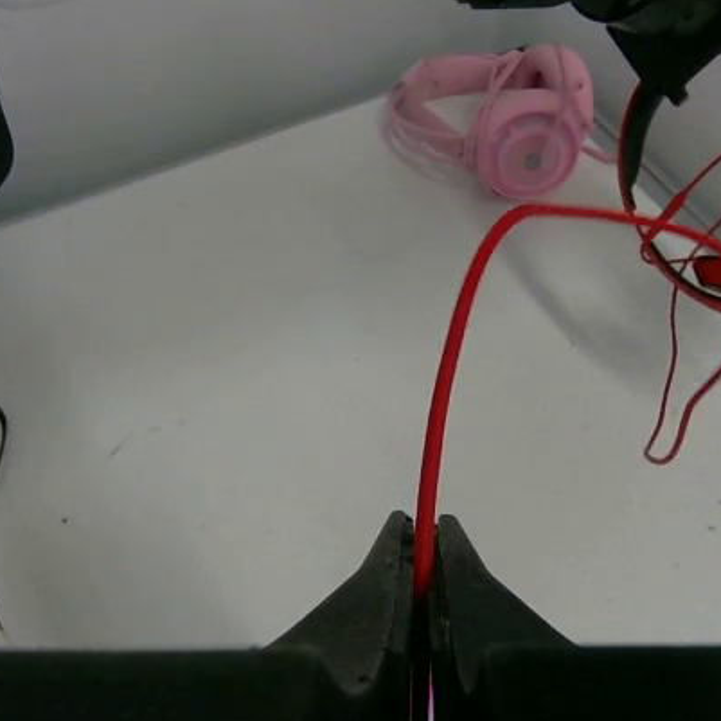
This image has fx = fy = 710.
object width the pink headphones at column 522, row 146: 212 mm
